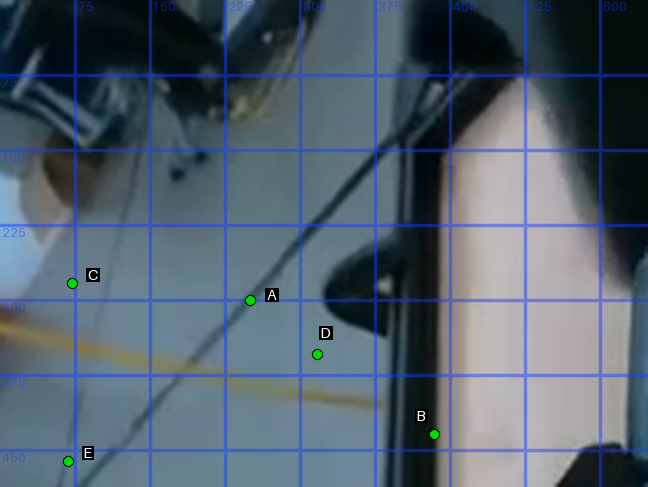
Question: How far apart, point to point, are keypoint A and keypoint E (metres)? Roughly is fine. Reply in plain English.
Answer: From keypoint A to keypoint E it is 1.2 metres.

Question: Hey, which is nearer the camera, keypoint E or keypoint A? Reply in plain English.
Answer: Between keypoint A and keypoint E, the nearer to the camera turns out to be keypoint A.

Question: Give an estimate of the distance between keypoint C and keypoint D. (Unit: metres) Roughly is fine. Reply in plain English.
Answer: Between keypoint C and keypoint D, the distance is 2.6 metres.

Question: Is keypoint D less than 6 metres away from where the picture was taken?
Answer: Yep.

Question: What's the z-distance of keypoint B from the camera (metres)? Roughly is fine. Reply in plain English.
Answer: From the lens, keypoint B is about 0.5 metres away.

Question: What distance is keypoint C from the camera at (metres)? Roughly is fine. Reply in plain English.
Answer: From the lens, keypoint C is about 5.4 metres away.

